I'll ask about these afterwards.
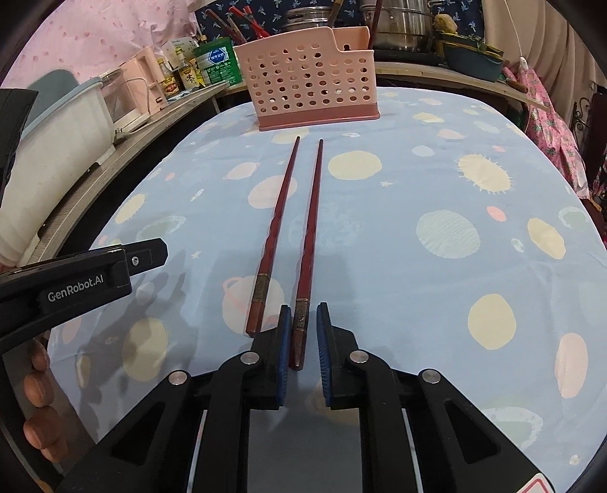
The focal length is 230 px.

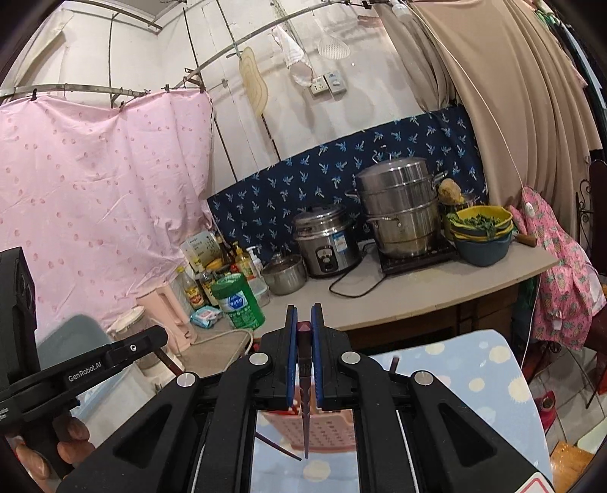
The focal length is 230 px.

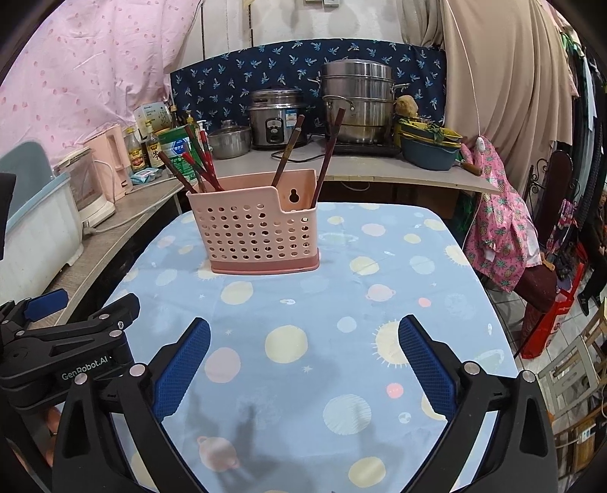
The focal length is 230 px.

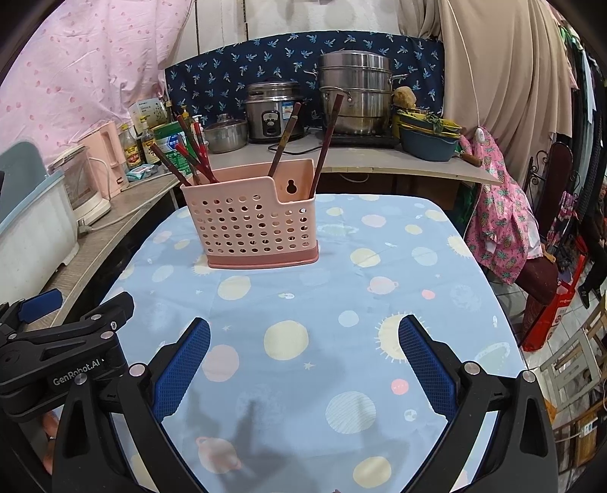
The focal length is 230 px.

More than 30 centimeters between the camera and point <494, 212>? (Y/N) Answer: Y.
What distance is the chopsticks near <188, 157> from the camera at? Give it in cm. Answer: 25.0 centimeters.
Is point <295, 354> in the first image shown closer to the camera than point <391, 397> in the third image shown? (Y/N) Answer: Y.
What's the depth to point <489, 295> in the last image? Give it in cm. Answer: 27.5 centimeters.
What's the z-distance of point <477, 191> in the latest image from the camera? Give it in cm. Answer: 71.4 centimeters.
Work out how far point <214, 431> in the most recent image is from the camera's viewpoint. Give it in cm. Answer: 17.7 centimeters.
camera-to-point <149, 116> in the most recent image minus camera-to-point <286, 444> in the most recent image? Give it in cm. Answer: 65.7 centimeters.
